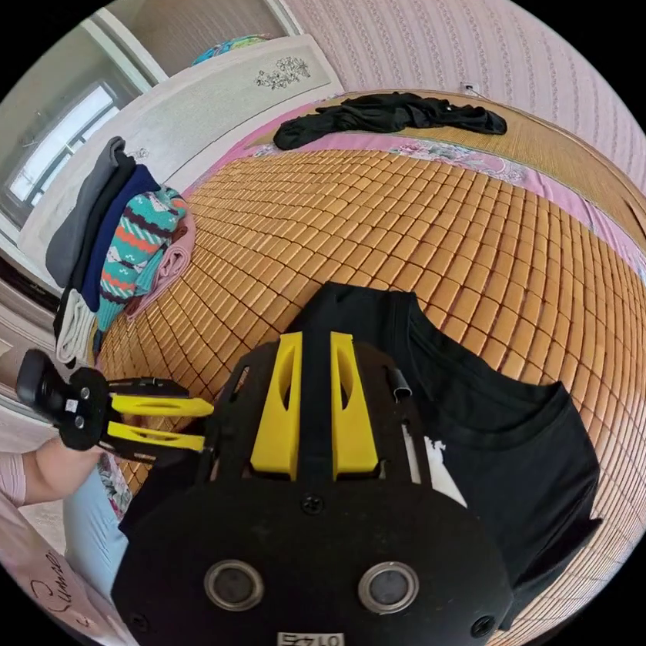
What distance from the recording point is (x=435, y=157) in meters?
0.341

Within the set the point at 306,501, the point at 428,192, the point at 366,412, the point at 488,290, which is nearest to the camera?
the point at 306,501

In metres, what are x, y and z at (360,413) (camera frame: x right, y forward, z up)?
(0.014, 0.072, -0.032)

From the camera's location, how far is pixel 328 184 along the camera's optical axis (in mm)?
372

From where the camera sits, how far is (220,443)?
59 mm

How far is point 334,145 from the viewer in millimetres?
482

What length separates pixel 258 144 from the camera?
2.356ft

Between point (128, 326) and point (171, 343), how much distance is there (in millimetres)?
256

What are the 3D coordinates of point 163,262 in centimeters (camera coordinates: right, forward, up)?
(-33.6, 37.3, 13.4)

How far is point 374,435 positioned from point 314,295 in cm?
21.6

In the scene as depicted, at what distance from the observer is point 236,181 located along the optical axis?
0.562m

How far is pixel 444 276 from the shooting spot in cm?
22.4

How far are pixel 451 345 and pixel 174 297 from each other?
0.475 metres

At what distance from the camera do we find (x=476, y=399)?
0.160 m

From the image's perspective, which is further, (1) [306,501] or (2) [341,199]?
(2) [341,199]

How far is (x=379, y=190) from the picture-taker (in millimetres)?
327

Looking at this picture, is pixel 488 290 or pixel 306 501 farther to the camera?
pixel 488 290

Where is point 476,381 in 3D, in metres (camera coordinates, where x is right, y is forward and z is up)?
(0.143, 0.165, -0.052)

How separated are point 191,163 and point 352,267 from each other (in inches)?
39.09

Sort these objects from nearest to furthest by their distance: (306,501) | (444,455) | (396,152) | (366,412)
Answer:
(306,501) < (366,412) < (444,455) < (396,152)

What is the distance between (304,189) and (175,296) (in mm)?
341

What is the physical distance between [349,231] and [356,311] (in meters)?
0.136

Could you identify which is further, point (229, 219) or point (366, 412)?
point (229, 219)
